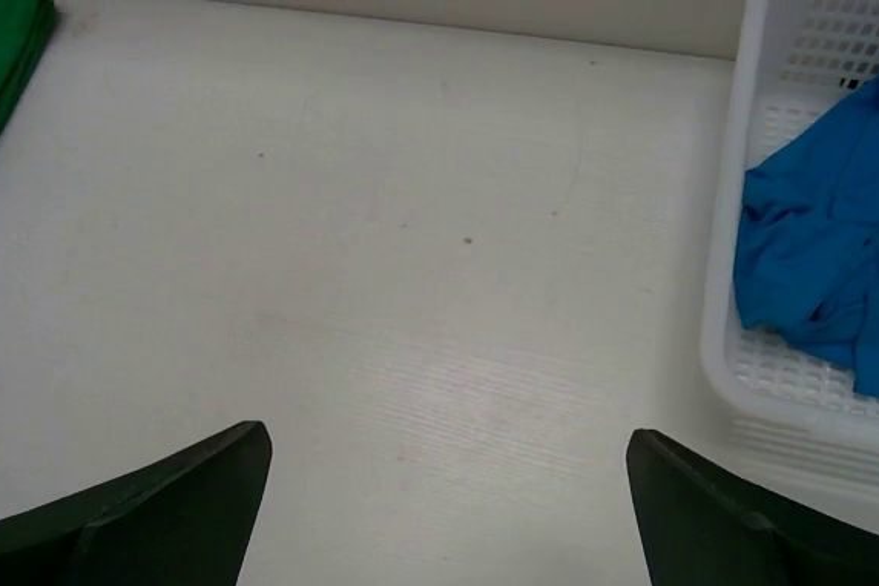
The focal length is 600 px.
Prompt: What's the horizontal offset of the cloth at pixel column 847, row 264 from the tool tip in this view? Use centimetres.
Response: Something like 26.5cm to the right.

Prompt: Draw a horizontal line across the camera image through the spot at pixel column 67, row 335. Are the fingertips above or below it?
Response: The fingertips appear below the spot at pixel column 67, row 335 in the camera image.

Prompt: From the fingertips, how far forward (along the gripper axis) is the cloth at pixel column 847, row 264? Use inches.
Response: About 9.5in along the axis.

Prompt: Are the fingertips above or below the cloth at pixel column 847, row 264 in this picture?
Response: The fingertips appear below the cloth at pixel column 847, row 264 in the picture.

